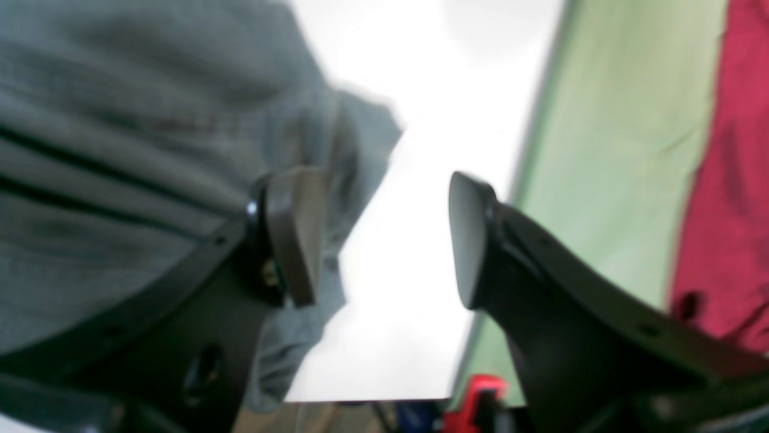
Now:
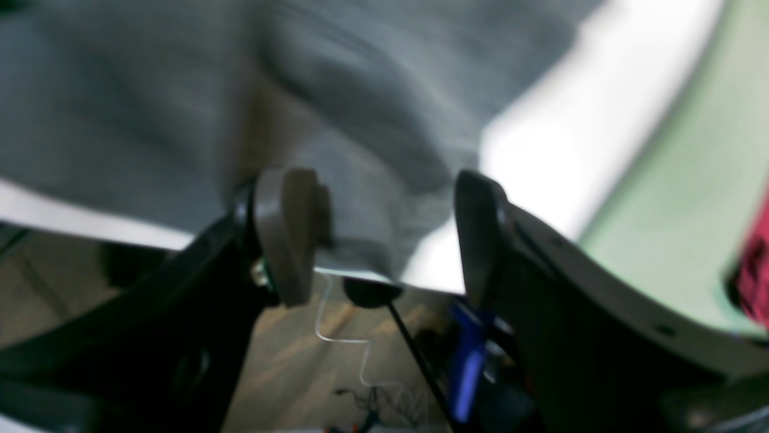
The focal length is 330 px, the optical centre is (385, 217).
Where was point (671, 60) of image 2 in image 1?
[517, 156]
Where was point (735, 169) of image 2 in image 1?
[621, 233]
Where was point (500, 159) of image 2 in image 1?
[371, 263]
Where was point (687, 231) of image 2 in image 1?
hidden
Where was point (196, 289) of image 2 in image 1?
on the gripper
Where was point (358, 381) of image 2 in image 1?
out of view
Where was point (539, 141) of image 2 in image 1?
[408, 241]
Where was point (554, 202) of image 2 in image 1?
[443, 293]
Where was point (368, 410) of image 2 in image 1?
out of view
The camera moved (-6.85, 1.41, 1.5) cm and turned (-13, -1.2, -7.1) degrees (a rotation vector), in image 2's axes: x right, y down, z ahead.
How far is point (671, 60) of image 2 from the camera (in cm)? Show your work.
Same point in image 1: (517, 156)
Lens distortion: small
Corrected for the turn = (517, 156) rotated by (13, 1.2, 7.1) degrees = (546, 92)
Shift in x = 546 - 671 = -125 px
Pixels from centre = 546 - 385 = 161 px
Depth = (focal length * move right - pixels from centre * move ahead) / shift = (330 * (-6.85) - 161 * 1.5) / (-125) = (-2260.5 - 241.5) / (-125) = -2502 / (-125) = 20.0 cm
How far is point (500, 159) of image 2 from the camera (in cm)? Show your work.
Same point in image 1: (371, 263)
Lens distortion: small
Corrected for the turn = (371, 263) rotated by (13, 1.2, 7.1) degrees = (377, 186)
Shift in x = 377 - 500 = -123 px
Pixels from centre = 377 - 385 = -8 px
Depth = (focal length * move right - pixels from centre * move ahead) / shift = (330 * (-6.85) - (-8) * 1.5) / (-123) = (-2260.5 - (-12)) / (-123) = -2248.5 / (-123) = 18.3 cm
